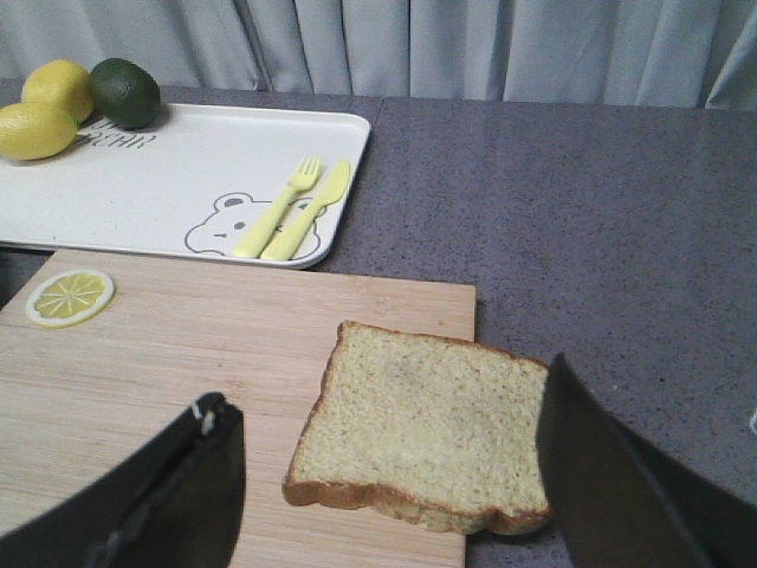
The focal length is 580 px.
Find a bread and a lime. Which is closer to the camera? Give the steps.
Bread: pixel (419, 431), depth ≈ 31.9 cm
Lime: pixel (124, 91), depth ≈ 60.8 cm
Comparison: 31.9 < 60.8
Closer to the camera: bread
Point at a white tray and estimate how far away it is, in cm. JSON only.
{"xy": [174, 188], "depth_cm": 55.6}
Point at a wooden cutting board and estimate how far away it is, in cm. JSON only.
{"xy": [191, 328], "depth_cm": 40.1}
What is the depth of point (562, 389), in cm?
10.7
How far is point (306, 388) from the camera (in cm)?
36.3
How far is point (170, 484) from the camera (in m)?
0.083
